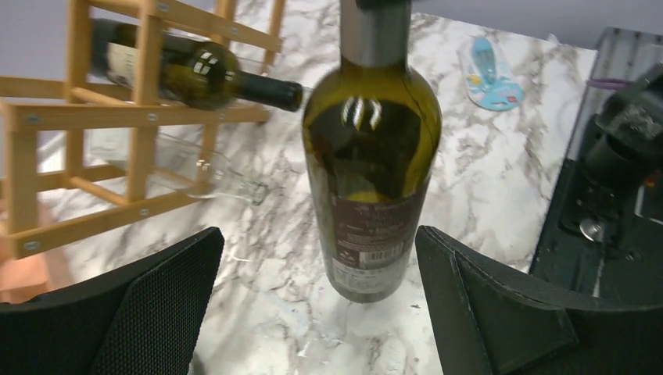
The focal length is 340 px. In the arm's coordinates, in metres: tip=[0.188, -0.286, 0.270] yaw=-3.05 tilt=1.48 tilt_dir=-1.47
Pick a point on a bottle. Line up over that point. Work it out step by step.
Bottle: at (371, 123)
Where the gripper would land: (352, 346)
Error right in the image ≈ 0.027 m
Error up in the image ≈ 0.045 m
Image right, in the arm's axes = (cos(yaw), sin(yaw)) = (cos(-3.05), sin(-3.05)) = (-0.996, -0.091)
Image up, in the arm's axes = (-sin(yaw), cos(yaw)) = (0.091, -0.996)
Move = error right * image right + error up * image up = 0.027 * (-0.996, -0.091) + 0.045 * (0.091, -0.996) = (-0.023, -0.047) m
New position = tip + move = (0.188, -0.286) + (-0.023, -0.047) = (0.165, -0.333) m
Length of the move = sqrt((-0.023)^2 + (-0.047)^2) = 0.052 m
Lined up already (within 0.02 m)? 0.052 >= 0.02, so no
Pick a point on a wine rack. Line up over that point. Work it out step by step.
Wine rack: at (100, 105)
Where the gripper would land: (352, 346)
Error right in the image ≈ -0.200 m
Error up in the image ≈ 0.158 m
Image right, in the arm's axes = (cos(yaw), sin(yaw)) = (cos(-3.05), sin(-3.05)) = (-0.996, -0.091)
Image up, in the arm's axes = (-sin(yaw), cos(yaw)) = (0.091, -0.996)
Move = error right * image right + error up * image up = -0.200 * (-0.996, -0.091) + 0.158 * (0.091, -0.996) = (0.214, -0.139) m
New position = tip + move = (0.188, -0.286) + (0.214, -0.139) = (0.402, -0.425) m
Length of the move = sqrt(0.214^2 + (-0.139)^2) = 0.255 m
Lined up already (within 0.02 m)? 0.255 >= 0.02, so no
